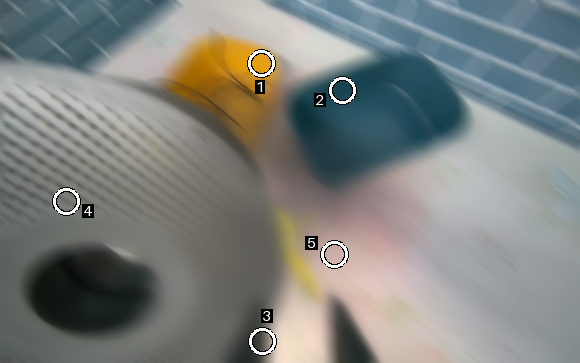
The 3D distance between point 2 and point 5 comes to 25.7 cm.
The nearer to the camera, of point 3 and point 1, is point 3.
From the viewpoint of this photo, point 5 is 29.5 cm away.
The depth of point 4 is 9.1 cm.
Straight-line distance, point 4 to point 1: 36.7 cm.
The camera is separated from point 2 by 36.6 cm.
